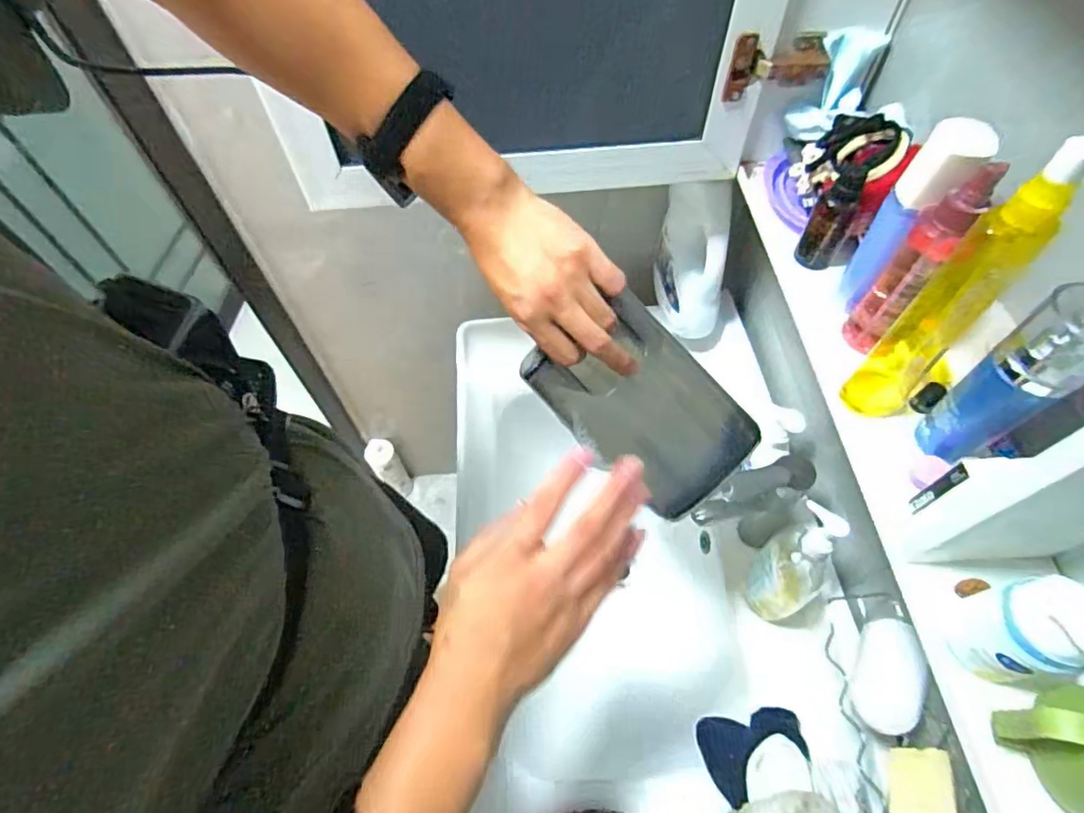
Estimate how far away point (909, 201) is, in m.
0.408
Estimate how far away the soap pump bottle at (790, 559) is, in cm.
60.8
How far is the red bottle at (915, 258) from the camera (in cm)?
40.8
